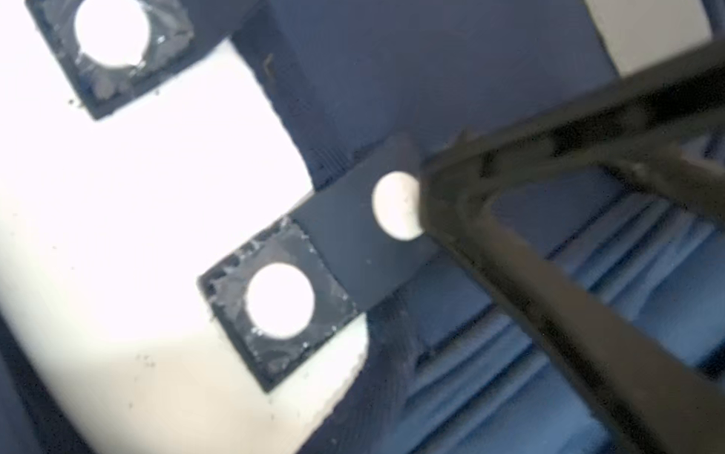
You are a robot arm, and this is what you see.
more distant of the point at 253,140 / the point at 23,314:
point at 253,140
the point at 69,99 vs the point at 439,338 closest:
point at 69,99
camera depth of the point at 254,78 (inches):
4.1
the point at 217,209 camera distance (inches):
3.8
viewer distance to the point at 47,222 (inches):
3.1
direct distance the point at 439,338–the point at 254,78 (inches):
2.6
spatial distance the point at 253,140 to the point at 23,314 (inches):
2.1
